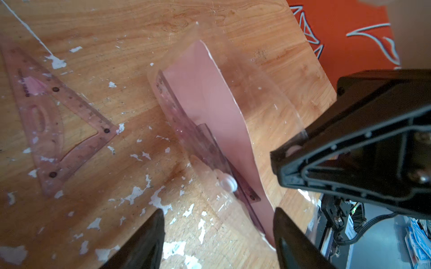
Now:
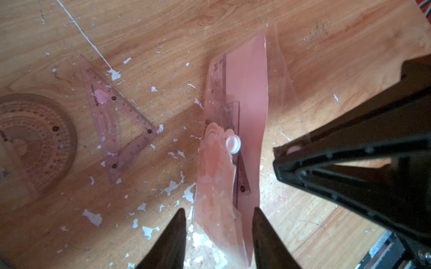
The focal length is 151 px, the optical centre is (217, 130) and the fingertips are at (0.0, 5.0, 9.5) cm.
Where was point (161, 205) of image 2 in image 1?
[122, 217]
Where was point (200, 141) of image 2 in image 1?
[167, 142]
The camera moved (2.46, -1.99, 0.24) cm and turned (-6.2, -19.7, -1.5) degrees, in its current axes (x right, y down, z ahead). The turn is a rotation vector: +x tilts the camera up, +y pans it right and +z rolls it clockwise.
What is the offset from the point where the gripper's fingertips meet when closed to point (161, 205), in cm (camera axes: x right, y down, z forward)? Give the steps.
Match in image 1: (122, 217)
Lens distortion: small
With the camera's turn undone = (122, 217) rotated by (6.2, 19.7, 1.5) degrees = (185, 185)
Disparity in x = 185 − 161 = 24 px
Pixels from centre = 185 − 217 = -32 px
Depth = (focal length × move right − pixels from centre × move ahead) ÷ disparity = (151 × 2.46 − (-32) × 0.24) ÷ 24 = (371.46 − (-7.68)) ÷ 24 = 379.14 ÷ 24 = 15.8 cm
Right of the camera ≈ -5.9 cm
Down from the camera ≈ 7.4 cm
From the fingertips = (right, down, depth) − fingertips = (-5.9, 7.4, 15.8) − (0.0, 5.0, 9.5) = (-5.9, 2.4, 6.3) cm
Between the fingers? no
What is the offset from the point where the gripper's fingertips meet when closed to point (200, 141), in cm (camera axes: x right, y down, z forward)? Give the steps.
Match in image 1: (167, 142)
Lens distortion: small
With the camera's turn undone = (167, 142) rotated by (6.2, 19.7, 1.5) degrees = (221, 125)
Disparity in x = 221 − 200 = 21 px
Pixels from centre = 221 − 217 = 4 px
Depth = (focal length × move right − pixels from centre × move ahead) ÷ disparity = (151 × 2.46 − 4 × 0.24) ÷ 21 = (371.46 − 0.96) ÷ 21 = 370.5 ÷ 21 = 17.6 cm
Right of the camera = (x − centre x) × depth ÷ focal length = (200 − 217) × 17.6 ÷ 151 = -2.0 cm
Down from the camera = (y − centre y) × depth ÷ focal length = (141 − 130) × 17.6 ÷ 151 = 1.3 cm
From the fingertips = (right, down, depth) − fingertips = (-2.0, 1.3, 17.6) − (0.0, 5.0, 9.5) = (-2.0, -3.7, 8.1) cm
Between the fingers? no
